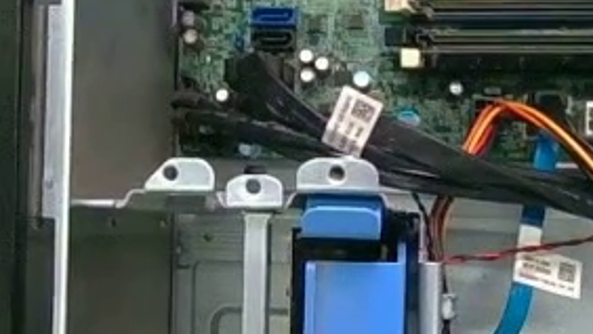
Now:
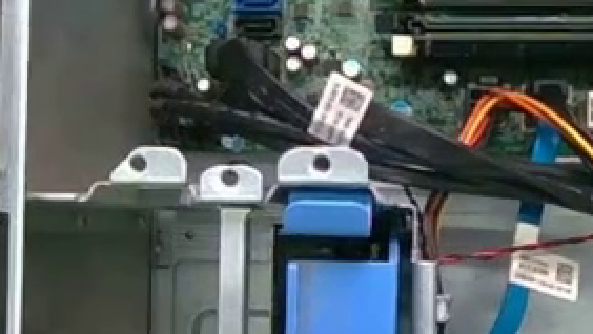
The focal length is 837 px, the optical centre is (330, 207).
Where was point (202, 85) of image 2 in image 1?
[221, 95]
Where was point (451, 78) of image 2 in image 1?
[456, 89]
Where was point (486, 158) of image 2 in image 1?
[489, 165]
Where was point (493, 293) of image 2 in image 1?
[498, 291]
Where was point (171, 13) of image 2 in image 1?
[191, 27]
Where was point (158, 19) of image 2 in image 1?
[179, 33]
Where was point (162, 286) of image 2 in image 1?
[183, 285]
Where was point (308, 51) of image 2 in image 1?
[321, 63]
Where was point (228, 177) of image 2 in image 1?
[251, 185]
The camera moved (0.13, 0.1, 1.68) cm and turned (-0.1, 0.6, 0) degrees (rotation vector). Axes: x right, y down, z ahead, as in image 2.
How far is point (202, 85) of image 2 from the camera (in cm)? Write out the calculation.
In image 1: (221, 95)
Lens distortion: small
With the camera's turn undone = (221, 95) rotated by (0.1, -0.6, 0) degrees = (212, 93)
Parallax in x = 212 - 202 = 10 px
Pixels from centre = 212 - 330 = -118 px
Depth = (focal length * move right - pixels from centre * move ahead) / parallax = (837 * 0.13 - (-118) * 1.68) / 10 = (108.81 - (-198.24)) / 10 = 307.05 / 10 = 30.7 cm
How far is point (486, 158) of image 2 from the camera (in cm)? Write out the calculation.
In image 1: (489, 165)
Lens distortion: small
With the camera's turn undone = (489, 165) rotated by (0.1, -0.6, 0) degrees = (480, 164)
Parallax in x = 480 - 486 = -6 px, too small to triangulate
Depth by eye ~ 24.0 cm
